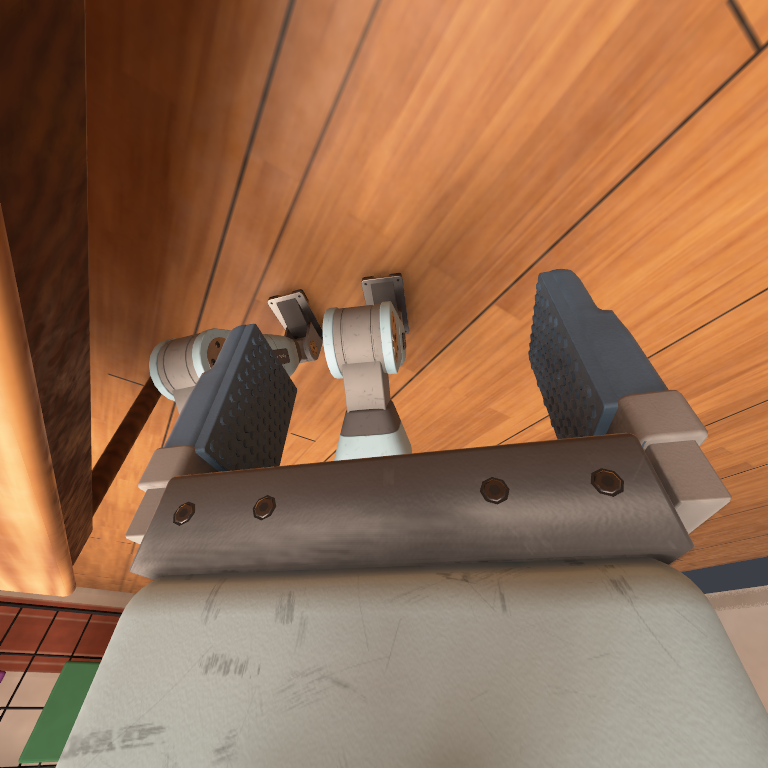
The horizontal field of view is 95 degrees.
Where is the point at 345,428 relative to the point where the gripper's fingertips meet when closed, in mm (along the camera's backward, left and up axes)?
(-478, 72, -93)

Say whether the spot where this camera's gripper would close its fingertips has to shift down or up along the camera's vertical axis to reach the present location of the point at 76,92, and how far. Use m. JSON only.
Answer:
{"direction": "up", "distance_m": 0.204}

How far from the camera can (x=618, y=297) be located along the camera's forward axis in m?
1.094

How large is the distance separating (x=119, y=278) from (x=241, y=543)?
1338mm

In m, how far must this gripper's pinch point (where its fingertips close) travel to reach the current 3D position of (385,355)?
0.455

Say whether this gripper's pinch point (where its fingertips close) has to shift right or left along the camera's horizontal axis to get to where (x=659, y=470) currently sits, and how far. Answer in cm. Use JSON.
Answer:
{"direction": "right", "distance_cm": 4.6}

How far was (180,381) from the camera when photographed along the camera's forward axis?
65.2 centimetres

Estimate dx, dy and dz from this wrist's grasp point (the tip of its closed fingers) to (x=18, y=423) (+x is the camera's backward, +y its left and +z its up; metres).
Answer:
(-0.203, 0.352, -0.054)

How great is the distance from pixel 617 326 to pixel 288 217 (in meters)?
0.995

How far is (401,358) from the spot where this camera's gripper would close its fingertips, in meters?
0.639

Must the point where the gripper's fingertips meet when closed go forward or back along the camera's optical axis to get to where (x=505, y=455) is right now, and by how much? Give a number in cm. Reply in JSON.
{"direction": "back", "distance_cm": 6.6}

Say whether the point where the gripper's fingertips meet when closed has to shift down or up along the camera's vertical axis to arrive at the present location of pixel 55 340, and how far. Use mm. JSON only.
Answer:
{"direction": "up", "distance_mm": 32}

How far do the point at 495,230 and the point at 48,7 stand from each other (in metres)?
0.906

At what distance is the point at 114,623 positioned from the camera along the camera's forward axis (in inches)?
188.32

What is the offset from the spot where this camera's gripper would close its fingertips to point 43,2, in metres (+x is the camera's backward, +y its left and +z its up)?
(-0.079, 0.208, 0.212)

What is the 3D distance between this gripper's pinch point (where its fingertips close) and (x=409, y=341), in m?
1.135

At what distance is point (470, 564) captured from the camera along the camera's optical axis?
5.6 cm

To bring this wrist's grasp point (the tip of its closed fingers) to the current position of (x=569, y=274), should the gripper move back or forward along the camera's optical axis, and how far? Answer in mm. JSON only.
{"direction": "back", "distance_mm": 27}

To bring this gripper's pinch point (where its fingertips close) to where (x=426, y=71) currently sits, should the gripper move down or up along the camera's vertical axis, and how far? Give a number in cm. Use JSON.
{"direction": "up", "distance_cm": 61.0}

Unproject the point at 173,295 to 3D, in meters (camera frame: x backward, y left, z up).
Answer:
(-1.127, 0.675, 0.284)
